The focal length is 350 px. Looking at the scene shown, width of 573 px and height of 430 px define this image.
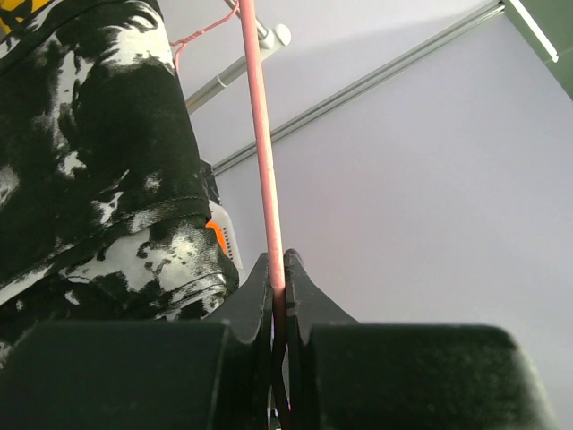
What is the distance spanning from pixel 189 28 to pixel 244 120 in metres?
0.35

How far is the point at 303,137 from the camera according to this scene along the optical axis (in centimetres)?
108.4

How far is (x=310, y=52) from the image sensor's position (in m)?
0.86

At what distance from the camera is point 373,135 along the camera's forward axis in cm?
98.6

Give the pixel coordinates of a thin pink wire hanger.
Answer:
(263, 134)

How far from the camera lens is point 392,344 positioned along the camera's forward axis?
37 millimetres

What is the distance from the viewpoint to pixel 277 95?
971mm

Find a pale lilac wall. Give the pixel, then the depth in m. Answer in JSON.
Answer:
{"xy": [431, 197], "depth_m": 0.889}

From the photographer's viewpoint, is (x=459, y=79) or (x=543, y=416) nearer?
(x=543, y=416)

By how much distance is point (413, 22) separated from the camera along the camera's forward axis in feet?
2.85

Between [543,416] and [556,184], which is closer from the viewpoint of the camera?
[543,416]

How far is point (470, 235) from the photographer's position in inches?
32.83

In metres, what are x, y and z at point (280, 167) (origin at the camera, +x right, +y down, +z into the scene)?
(-0.022, -0.161, 1.099)

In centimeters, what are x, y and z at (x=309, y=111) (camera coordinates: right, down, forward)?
(6.6, -32.7, 106.8)

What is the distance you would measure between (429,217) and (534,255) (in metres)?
0.24

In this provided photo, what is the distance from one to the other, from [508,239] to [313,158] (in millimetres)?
551

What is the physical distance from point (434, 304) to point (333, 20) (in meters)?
0.71

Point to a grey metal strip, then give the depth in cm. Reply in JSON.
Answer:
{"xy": [375, 75], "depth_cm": 98.5}

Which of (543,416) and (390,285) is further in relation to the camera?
(390,285)

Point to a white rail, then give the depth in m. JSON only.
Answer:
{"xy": [271, 40], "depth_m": 0.481}

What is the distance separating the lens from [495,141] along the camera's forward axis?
2.775ft
